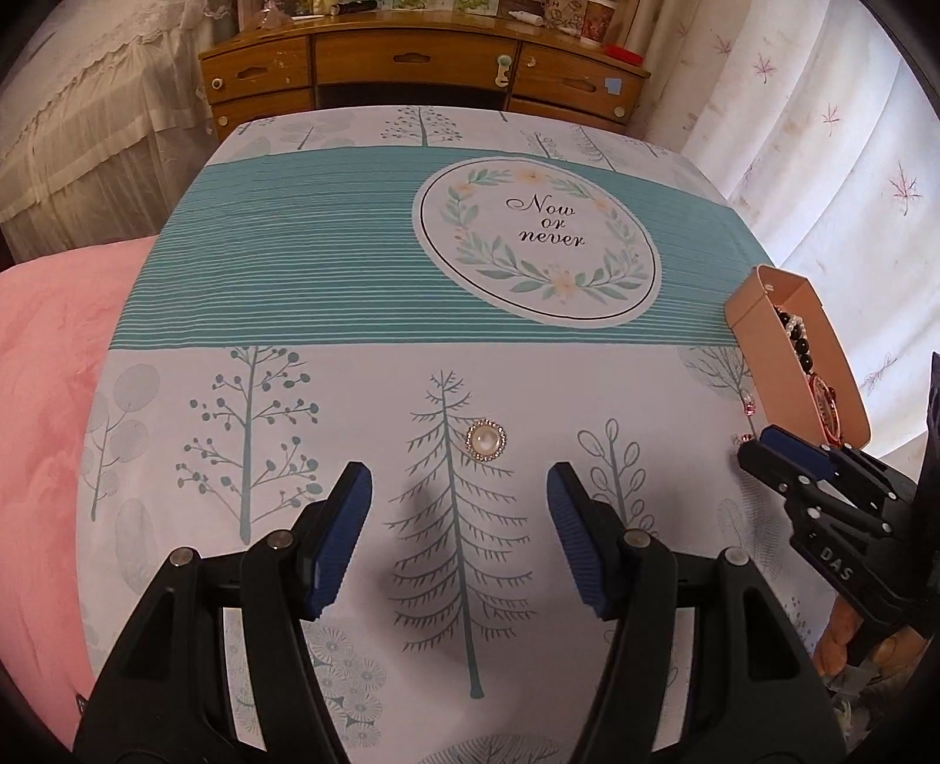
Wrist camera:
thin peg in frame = no
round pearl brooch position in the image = (486, 442)
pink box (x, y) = (758, 318)
